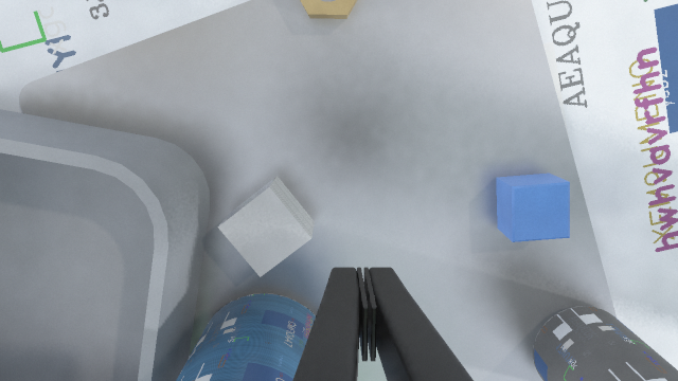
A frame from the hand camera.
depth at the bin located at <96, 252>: 0.294 m
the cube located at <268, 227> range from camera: 0.260 m
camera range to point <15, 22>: 0.276 m
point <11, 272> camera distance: 0.296 m
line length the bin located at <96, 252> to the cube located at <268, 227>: 0.104 m
